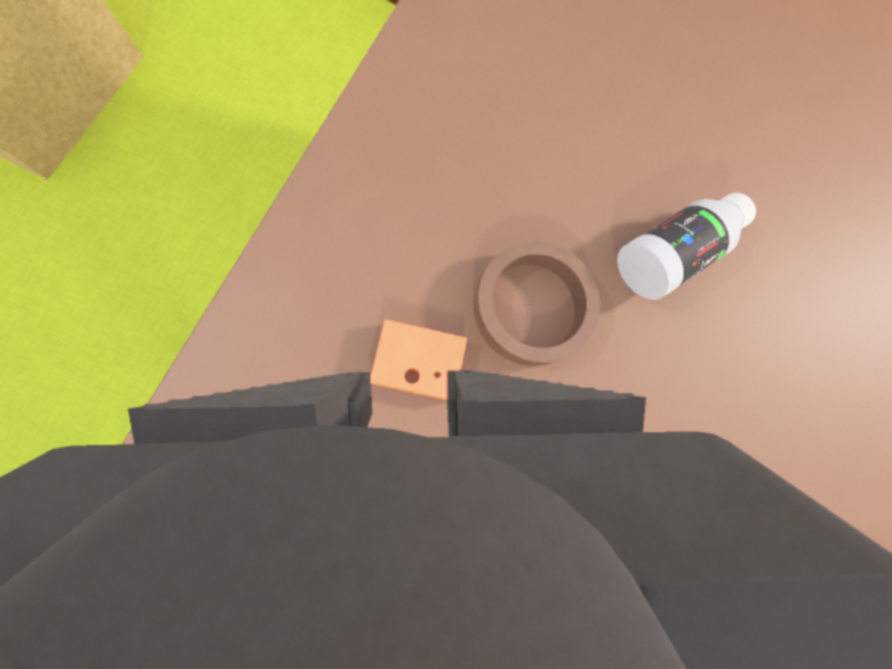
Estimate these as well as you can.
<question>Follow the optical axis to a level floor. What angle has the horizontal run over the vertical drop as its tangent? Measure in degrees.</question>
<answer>13 deg.</answer>
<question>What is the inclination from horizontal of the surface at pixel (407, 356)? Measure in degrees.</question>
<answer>0 deg.</answer>
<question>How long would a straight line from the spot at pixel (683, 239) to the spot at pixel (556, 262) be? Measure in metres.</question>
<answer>0.095m.</answer>
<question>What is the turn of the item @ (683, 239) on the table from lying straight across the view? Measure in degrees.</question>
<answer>33 deg.</answer>
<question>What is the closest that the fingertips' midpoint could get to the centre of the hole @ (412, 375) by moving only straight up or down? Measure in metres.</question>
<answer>0.023m.</answer>
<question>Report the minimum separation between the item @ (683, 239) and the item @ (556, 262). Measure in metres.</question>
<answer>0.037m.</answer>
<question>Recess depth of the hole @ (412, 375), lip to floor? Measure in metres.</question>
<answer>0.015m.</answer>
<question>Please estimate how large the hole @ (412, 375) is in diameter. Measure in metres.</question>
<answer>0.012m.</answer>
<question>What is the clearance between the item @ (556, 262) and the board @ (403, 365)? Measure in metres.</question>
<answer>0.016m.</answer>
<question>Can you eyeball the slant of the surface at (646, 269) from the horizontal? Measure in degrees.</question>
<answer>90 deg.</answer>
